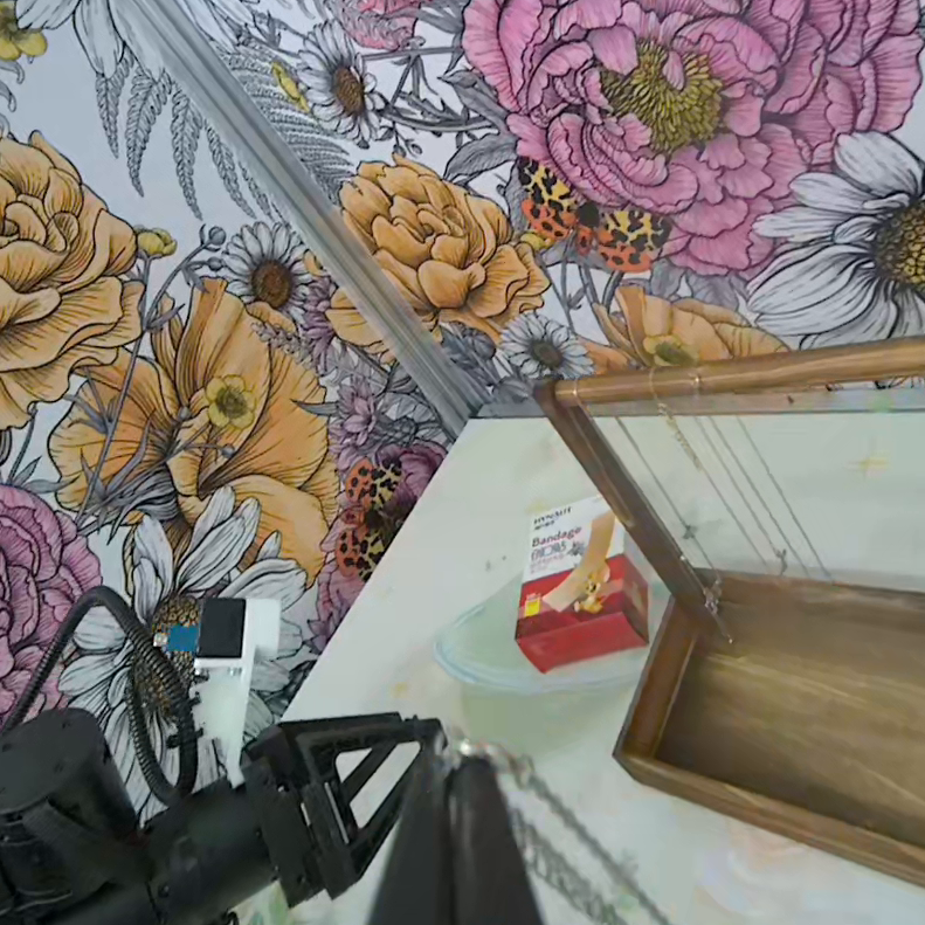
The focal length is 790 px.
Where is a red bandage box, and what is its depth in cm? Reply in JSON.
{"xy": [582, 603], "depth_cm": 64.6}
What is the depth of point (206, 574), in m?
0.868
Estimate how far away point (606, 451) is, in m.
0.533
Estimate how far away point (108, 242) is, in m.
0.823
